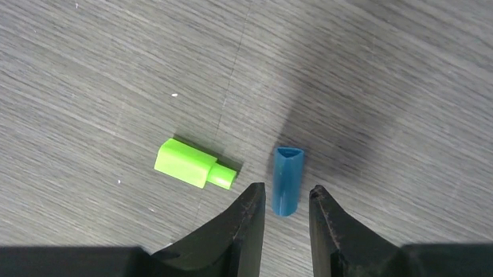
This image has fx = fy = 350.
Input: To increase the gap between the blue pen cap at 289,156 and the green-capped highlighter at 184,162 by moving only the blue pen cap at 289,156, do I sweep it left or right in the image?
Options: right | left
Output: right
Input: One person says the blue pen cap at 289,156 is left of the green-capped highlighter at 184,162 in the camera view; another says right. Which word did the mistaken person use: left or right?
Options: right | left
Output: left
